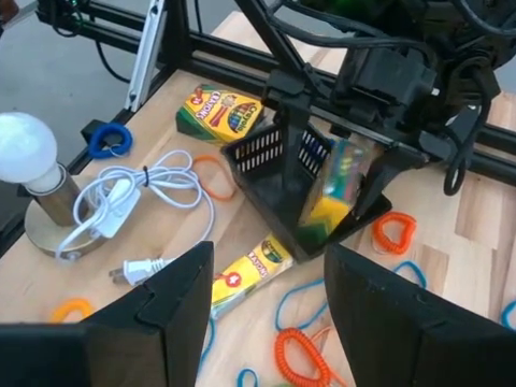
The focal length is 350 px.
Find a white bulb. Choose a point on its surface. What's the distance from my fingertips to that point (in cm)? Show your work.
Where the fingertips would meet: at (276, 255), depth ~ 10.9 cm
White bulb: at (14, 145), depth ~ 26.9 cm
Forward = object depth - fingertip depth = 26.9 - 10.9 = 16.0 cm
Right of the fingertips ~ -18.8 cm
Down from the fingertips ~ -5.8 cm
Distance = sqrt(forward**2 + right**2 + down**2) = sqrt(16.0**2 + (-18.8)**2 + (-5.8)**2) = 25.4 cm
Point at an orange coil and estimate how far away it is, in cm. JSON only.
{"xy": [299, 349], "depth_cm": 31.9}
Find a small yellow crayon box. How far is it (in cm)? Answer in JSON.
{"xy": [251, 268], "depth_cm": 33.8}
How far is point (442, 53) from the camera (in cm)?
32.3
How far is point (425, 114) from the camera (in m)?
0.40
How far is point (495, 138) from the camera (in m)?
0.44
